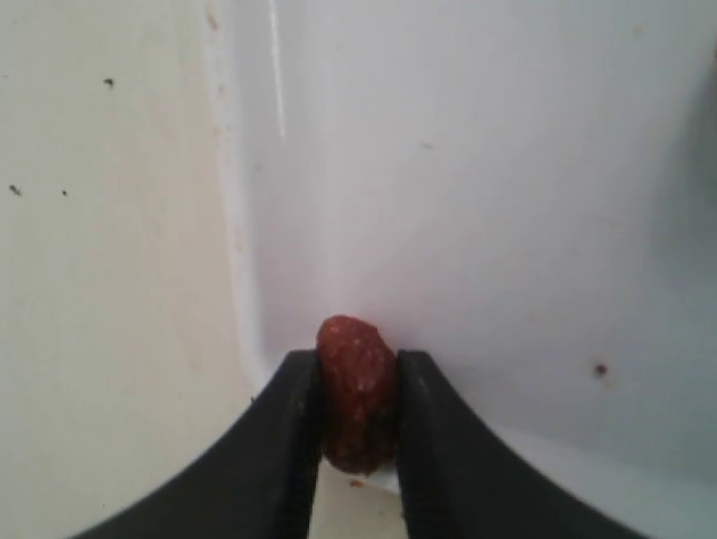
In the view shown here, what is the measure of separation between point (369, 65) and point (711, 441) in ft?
0.304

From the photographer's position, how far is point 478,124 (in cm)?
9.7

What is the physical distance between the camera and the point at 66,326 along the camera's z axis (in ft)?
0.567

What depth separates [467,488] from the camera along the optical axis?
0.232 feet

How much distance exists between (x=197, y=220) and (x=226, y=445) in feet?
0.223

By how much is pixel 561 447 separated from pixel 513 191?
5.5 cm

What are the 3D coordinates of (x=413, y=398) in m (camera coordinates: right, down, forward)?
(0.009, 0.022, 0.098)

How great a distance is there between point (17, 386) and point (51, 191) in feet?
0.282

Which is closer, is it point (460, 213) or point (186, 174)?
point (460, 213)

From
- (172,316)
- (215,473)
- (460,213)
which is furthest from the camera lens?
(172,316)

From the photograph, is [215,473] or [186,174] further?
[186,174]

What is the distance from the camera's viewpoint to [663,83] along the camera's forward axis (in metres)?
0.083

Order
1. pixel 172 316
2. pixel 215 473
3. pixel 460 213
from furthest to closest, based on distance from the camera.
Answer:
pixel 172 316 > pixel 460 213 > pixel 215 473

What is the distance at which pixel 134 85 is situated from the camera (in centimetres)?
12.5

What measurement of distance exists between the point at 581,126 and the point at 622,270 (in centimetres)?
2.6

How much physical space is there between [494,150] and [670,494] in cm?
7.3

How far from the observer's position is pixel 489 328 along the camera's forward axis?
0.370 ft

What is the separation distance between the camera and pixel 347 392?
0.357 ft

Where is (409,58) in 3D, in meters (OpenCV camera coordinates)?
(0.009, -0.037, 0.097)

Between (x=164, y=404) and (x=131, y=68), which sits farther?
(x=164, y=404)

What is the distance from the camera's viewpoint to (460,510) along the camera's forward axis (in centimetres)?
6.6

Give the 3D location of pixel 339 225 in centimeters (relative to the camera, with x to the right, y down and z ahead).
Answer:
(-0.4, -0.9, 11.7)

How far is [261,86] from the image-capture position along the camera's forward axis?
0.107 meters
